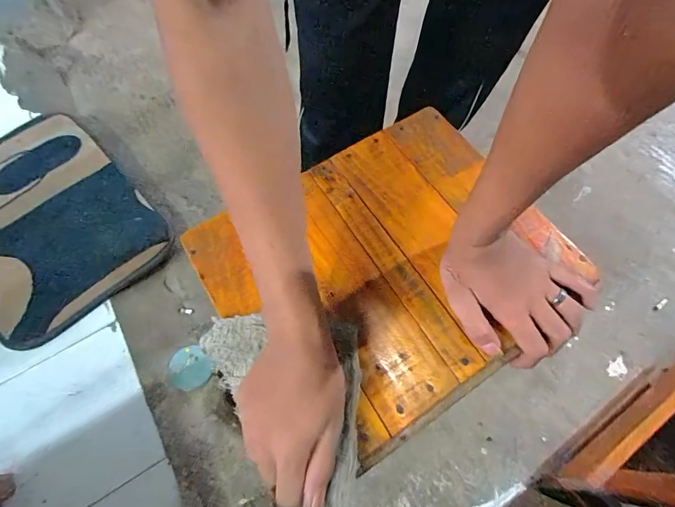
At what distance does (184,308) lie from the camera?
2.718 ft

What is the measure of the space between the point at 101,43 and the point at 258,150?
141.1cm

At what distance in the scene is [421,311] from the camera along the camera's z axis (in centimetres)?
34.4

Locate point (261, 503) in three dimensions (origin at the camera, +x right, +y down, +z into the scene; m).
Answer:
(-0.132, 0.435, 0.643)

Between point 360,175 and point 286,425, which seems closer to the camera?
point 286,425

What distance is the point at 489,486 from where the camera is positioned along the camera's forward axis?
672mm

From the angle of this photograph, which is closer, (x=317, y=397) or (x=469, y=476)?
(x=317, y=397)

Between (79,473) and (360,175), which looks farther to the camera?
(79,473)

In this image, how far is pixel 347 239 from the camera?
1.235ft

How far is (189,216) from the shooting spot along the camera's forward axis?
3.138 feet

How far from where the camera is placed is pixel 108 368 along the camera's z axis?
743 millimetres

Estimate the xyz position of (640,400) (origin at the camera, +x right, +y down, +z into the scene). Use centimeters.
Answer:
(54.8, 26.5, 66.7)

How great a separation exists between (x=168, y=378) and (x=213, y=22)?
0.698 m

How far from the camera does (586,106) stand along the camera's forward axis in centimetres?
17.7

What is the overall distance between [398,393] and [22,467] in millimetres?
771

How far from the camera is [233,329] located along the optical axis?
1.063 ft

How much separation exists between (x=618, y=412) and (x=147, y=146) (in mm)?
1241

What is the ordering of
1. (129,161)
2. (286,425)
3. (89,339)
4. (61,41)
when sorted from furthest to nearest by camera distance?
1. (61,41)
2. (129,161)
3. (89,339)
4. (286,425)

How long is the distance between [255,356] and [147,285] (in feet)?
2.068

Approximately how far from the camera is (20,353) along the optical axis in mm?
759

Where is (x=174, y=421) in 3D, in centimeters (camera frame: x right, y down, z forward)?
(-30.5, 31.4, 69.1)

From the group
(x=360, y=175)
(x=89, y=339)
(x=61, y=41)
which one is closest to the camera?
(x=360, y=175)

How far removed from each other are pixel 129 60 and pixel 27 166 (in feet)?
1.545
